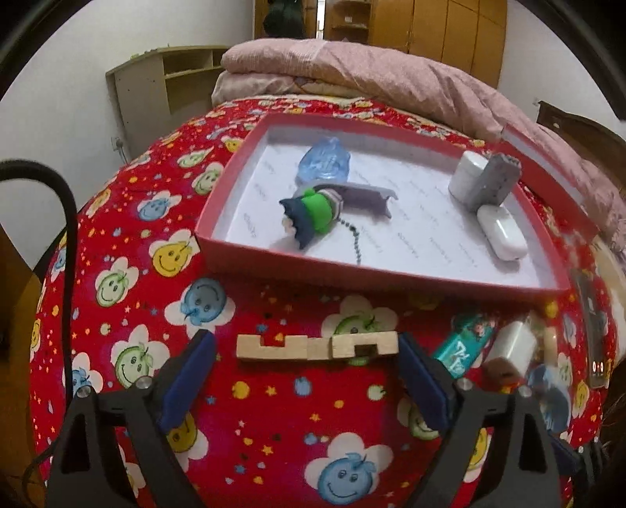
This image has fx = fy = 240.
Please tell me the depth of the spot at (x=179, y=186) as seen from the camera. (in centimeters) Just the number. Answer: 18.2
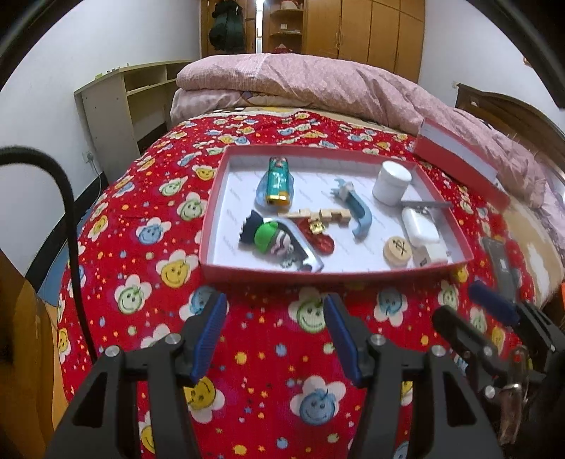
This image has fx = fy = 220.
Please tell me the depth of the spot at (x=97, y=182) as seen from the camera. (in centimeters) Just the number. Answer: 106.0
